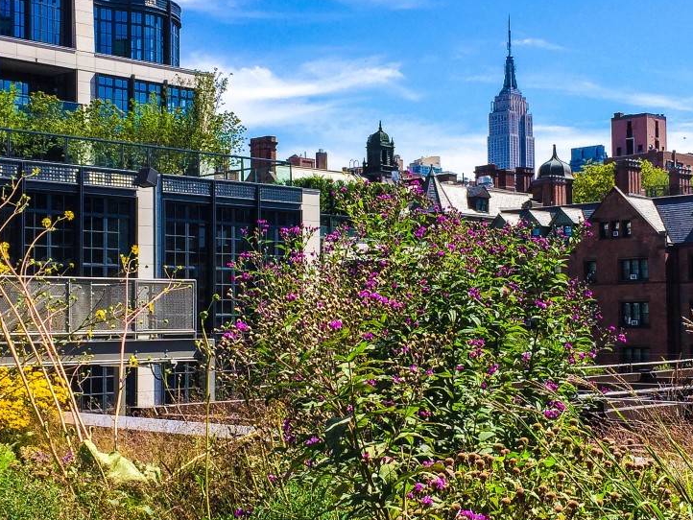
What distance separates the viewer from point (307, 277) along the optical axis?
10567mm

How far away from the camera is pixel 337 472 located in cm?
434

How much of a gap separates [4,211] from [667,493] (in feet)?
73.0

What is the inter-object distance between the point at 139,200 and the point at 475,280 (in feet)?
66.7

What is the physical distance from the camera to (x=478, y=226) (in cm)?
1087

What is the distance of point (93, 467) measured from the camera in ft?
26.0

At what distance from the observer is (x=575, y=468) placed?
4.39 meters

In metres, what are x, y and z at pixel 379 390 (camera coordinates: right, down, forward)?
(0.20, 0.77, 5.70)

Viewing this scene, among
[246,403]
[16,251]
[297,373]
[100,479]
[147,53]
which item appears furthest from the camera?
[147,53]

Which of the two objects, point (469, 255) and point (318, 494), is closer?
point (318, 494)

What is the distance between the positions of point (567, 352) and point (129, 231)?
20098mm

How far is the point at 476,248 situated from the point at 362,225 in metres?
1.35

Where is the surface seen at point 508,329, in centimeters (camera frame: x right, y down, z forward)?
(127, 54, 749)

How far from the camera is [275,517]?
5699 mm

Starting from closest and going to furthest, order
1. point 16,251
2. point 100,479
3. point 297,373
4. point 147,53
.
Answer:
point 297,373, point 100,479, point 16,251, point 147,53

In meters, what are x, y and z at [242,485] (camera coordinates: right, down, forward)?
(-0.76, 1.66, 7.14)

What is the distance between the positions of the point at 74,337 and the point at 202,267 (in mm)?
15189

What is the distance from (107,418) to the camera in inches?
628

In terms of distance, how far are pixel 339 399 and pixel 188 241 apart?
2433 centimetres

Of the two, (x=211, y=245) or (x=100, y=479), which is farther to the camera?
(x=211, y=245)

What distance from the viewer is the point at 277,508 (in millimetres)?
5965

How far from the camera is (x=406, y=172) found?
37.0ft

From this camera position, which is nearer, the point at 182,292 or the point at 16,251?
the point at 182,292
